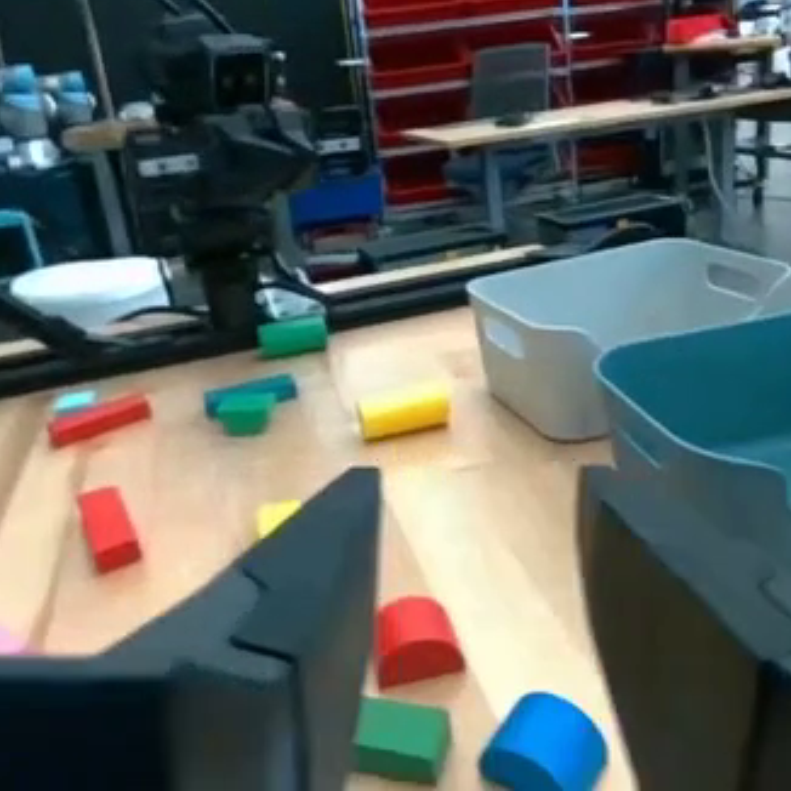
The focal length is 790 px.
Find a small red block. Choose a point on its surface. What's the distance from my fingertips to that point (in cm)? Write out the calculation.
Where the fingertips would meet: pixel (477, 490), depth ~ 10.9 cm
Small red block: pixel (416, 641), depth ~ 32.1 cm
Ahead = object depth - fingertip depth = 32.1 - 10.9 = 21.2 cm
Right of the fingertips ~ -0.4 cm
Down from the fingertips ~ 9.8 cm
Total distance = sqrt(ahead**2 + right**2 + down**2) = sqrt(21.2**2 + (-0.4)**2 + 9.8**2) = 23.4 cm
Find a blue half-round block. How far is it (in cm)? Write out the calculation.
Position in the image: (547, 753)
Edges: (491, 741), (602, 741)
Size in the image = 602 - 491 = 111 px
Actual size ~ 3.9 cm
Distance from the camera = focal length * actual size / size in the image = 790 * 3.9 / 111 = 27.8 cm
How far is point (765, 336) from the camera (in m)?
0.446
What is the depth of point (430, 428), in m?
0.546
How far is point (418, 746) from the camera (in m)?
0.278
